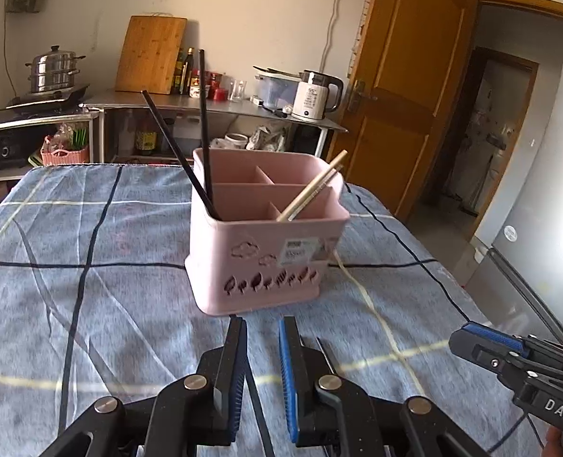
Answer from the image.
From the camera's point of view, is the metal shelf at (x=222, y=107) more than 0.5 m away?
Yes.
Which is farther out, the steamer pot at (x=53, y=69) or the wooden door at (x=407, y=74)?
The wooden door.
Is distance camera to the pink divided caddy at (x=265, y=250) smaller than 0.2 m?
No.
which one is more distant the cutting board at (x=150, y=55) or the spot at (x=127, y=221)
The cutting board at (x=150, y=55).
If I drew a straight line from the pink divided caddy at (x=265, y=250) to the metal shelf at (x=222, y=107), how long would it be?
1.130 m.
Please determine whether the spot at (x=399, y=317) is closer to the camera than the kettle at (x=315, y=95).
Yes.
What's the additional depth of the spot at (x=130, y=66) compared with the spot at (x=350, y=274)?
0.812 m.
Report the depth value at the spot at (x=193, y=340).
0.245 m.
